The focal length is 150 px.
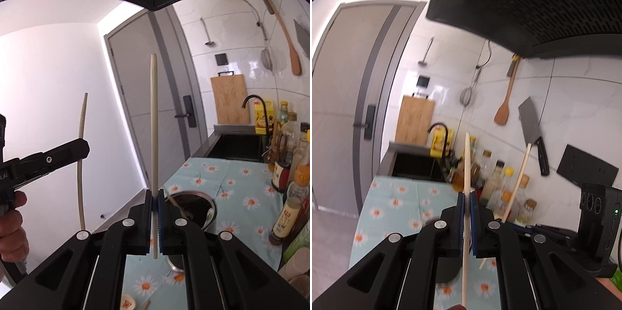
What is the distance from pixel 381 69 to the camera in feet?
2.753

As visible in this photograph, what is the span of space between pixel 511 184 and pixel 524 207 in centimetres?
14.8

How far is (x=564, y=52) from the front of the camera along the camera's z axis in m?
0.311

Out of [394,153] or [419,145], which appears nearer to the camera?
[394,153]

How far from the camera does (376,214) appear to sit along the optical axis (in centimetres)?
41.5

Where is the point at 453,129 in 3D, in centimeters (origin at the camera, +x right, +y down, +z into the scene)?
(-10.9, -20.7, 119.6)

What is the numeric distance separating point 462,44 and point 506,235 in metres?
1.291

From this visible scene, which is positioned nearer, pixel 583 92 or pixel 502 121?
pixel 583 92

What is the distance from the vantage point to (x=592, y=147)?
0.890 ft

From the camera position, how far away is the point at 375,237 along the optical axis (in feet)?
1.072

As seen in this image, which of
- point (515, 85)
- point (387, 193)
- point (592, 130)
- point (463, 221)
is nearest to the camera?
point (463, 221)

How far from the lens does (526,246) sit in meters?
0.064

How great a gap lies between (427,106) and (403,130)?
256 millimetres

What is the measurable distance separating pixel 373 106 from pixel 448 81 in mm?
615

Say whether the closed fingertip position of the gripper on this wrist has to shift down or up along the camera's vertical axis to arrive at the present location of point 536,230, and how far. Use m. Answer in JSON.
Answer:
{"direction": "down", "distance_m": 0.065}

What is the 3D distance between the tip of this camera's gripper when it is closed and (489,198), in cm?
46.5

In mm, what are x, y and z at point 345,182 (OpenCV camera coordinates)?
(-1140, 248, 1019)

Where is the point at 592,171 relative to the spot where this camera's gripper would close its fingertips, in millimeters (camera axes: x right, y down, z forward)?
(304, -1, 129)

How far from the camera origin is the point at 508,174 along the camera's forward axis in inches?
19.34

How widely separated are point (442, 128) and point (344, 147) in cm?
87.9

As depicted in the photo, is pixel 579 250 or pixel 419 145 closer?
pixel 579 250

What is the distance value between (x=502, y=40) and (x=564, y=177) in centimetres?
52.2

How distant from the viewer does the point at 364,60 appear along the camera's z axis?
29.64 inches

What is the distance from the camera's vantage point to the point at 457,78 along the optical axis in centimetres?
105.4

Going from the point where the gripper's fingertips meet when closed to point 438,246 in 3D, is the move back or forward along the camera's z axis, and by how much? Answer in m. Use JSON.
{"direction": "back", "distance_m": 0.064}

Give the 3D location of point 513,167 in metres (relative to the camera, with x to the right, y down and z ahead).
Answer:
(0.180, 0.048, 0.551)

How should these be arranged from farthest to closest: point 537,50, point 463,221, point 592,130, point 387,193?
1. point 387,193
2. point 537,50
3. point 592,130
4. point 463,221
